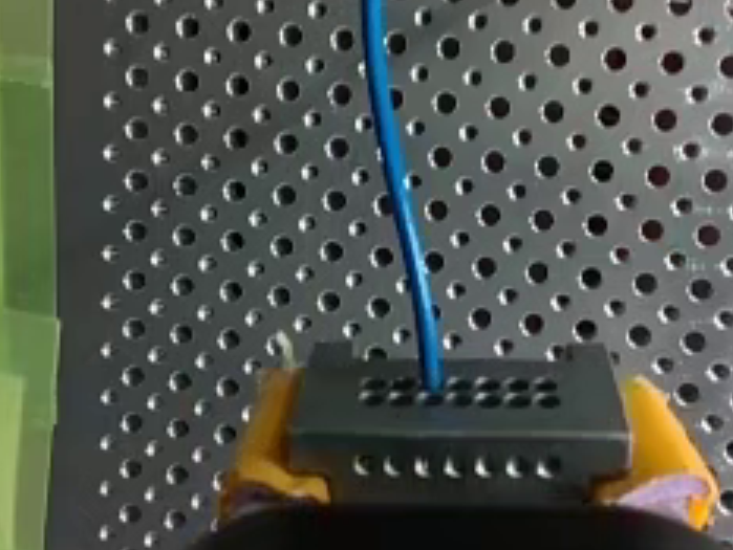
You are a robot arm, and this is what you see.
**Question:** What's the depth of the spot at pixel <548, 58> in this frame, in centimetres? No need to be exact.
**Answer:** 34

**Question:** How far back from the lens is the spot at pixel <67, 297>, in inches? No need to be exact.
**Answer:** 16

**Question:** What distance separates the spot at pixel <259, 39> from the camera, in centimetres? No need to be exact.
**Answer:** 36

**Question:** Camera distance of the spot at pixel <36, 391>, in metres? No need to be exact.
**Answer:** 0.41

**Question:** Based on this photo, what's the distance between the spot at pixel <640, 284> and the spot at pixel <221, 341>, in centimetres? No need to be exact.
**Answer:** 17

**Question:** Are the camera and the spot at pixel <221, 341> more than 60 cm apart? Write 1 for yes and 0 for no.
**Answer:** 0

